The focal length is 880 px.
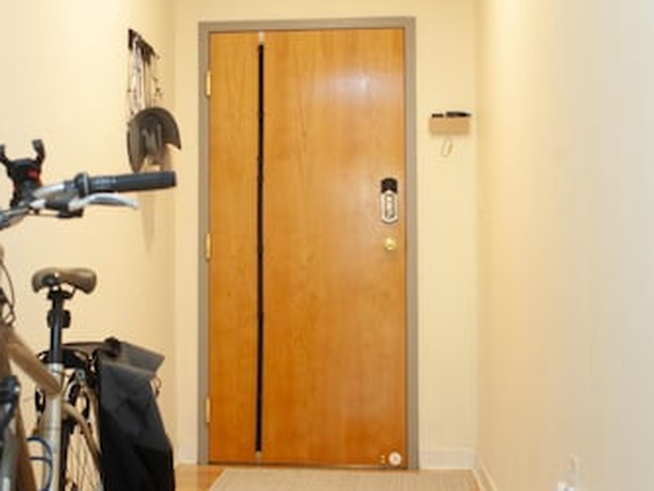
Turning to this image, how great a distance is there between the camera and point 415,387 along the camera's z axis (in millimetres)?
4388

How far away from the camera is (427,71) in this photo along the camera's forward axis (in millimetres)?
4412

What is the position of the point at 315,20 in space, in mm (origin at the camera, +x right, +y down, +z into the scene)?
(-63, -1138, 4430)

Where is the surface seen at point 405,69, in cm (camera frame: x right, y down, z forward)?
(39, -88, 442)

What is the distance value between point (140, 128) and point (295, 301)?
4.21 feet

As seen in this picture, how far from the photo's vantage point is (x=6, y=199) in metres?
2.23

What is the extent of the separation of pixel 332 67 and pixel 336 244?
2.92 ft

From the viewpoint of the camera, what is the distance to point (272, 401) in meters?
4.39

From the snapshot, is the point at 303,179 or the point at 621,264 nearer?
the point at 621,264

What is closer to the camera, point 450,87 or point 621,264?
point 621,264

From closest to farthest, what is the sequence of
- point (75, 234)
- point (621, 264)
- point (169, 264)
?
point (621, 264)
point (75, 234)
point (169, 264)

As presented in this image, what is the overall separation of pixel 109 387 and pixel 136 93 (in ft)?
6.26

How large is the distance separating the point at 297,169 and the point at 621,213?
9.47 feet

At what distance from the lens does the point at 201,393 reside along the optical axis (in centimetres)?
439

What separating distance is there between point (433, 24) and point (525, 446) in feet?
7.80

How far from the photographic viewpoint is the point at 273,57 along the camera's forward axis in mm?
4430

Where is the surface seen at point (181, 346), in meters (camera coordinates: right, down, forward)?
(-0.74, 0.51, 4.40)

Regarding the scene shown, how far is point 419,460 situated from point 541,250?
2.21m

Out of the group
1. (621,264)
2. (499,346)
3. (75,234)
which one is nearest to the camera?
(621,264)

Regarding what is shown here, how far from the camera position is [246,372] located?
440 centimetres

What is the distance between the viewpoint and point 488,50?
12.5ft

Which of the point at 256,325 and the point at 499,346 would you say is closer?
the point at 499,346

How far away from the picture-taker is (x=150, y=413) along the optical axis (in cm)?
203
